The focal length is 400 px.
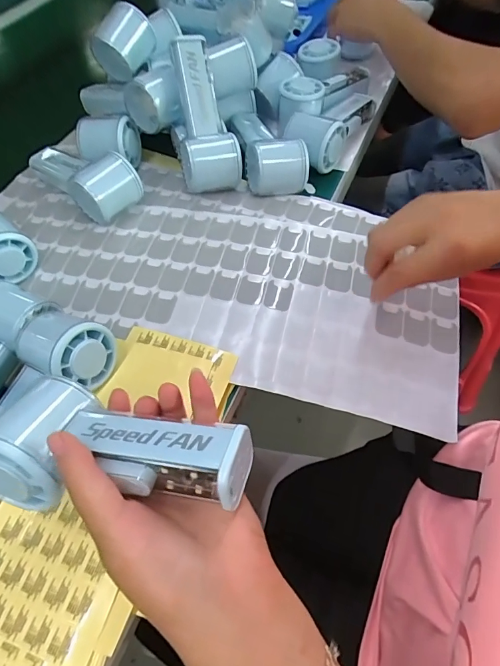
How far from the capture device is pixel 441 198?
30.9 cm

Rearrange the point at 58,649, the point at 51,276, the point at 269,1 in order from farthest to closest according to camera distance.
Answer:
the point at 269,1
the point at 51,276
the point at 58,649

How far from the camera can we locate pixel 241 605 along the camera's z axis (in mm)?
170

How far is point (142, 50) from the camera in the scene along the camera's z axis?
508 millimetres

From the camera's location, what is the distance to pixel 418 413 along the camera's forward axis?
0.335m

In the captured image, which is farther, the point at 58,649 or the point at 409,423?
the point at 409,423

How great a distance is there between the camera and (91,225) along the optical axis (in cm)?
45.6

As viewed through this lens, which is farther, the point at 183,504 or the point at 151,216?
the point at 151,216

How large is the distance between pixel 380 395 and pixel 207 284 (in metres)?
0.190

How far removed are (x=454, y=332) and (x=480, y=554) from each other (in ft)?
0.700

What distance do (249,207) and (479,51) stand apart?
29.1 centimetres

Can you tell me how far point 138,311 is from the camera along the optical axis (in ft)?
1.256

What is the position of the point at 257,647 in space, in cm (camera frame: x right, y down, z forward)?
(0.3, 12.7, 16.4)

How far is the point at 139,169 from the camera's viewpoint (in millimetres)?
517

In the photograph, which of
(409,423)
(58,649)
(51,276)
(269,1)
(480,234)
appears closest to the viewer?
(58,649)

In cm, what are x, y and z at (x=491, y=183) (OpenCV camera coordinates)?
(38.6, -23.9, 64.6)

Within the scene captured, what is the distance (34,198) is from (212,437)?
43.4cm

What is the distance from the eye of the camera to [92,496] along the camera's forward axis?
187mm

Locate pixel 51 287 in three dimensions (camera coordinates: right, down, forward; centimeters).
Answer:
(-20.2, -4.6, 41.2)

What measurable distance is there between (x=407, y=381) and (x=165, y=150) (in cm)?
42.6

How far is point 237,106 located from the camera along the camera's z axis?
0.518m

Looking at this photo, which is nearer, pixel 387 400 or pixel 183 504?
pixel 183 504

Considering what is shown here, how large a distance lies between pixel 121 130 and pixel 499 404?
1.177m
